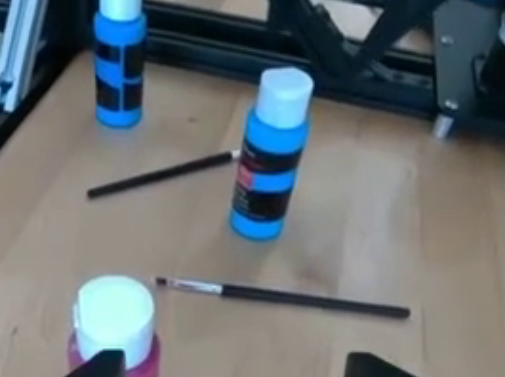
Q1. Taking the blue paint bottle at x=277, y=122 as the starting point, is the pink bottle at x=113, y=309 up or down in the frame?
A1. down

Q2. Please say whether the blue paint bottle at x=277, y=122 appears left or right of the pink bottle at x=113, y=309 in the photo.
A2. right

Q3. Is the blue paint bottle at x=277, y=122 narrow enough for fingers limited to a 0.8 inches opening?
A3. no

